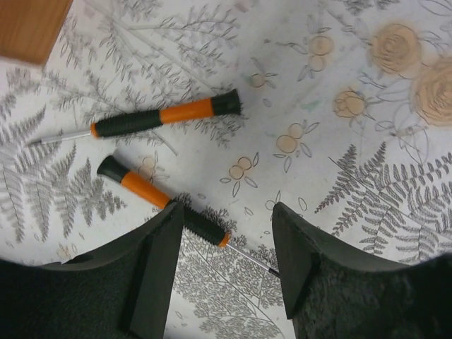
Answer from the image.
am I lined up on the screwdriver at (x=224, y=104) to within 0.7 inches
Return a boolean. False
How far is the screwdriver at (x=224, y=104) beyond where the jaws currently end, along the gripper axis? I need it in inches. 2.0 inches
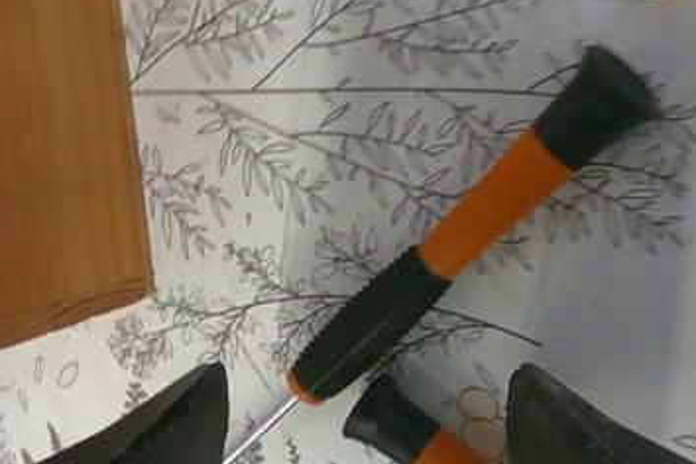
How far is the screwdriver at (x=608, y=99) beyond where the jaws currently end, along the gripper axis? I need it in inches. 0.7 inches
